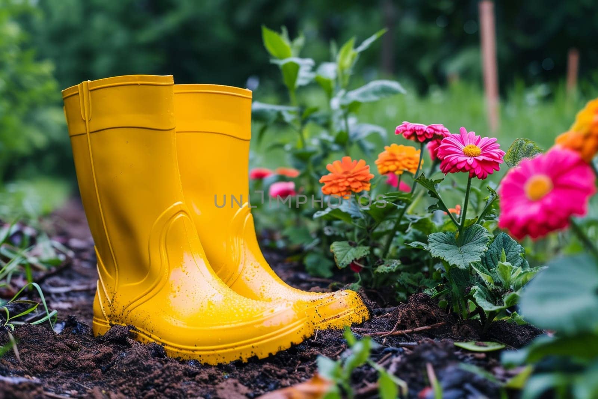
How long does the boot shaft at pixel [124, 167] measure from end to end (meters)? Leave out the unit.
0.218
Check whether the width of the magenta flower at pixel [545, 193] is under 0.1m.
Yes.
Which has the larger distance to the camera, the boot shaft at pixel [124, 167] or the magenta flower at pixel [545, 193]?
boot shaft
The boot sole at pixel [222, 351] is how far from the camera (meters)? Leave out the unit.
0.673
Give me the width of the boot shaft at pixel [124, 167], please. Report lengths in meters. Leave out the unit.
0.106
